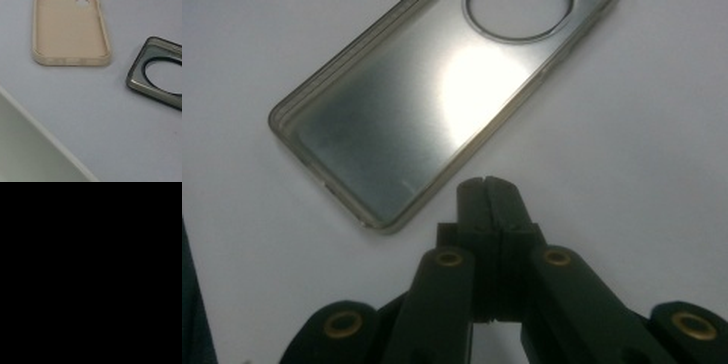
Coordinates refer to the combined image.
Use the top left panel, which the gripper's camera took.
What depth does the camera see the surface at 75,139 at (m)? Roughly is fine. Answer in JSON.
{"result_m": 0.24}
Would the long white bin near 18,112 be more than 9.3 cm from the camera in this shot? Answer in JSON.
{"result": true}
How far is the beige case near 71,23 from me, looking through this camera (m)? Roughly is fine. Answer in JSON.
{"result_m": 0.36}
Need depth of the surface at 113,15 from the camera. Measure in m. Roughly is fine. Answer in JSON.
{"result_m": 0.38}
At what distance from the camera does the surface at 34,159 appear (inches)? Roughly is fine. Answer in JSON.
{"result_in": 6}
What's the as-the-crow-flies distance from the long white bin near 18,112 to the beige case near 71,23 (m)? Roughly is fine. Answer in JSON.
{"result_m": 0.24}
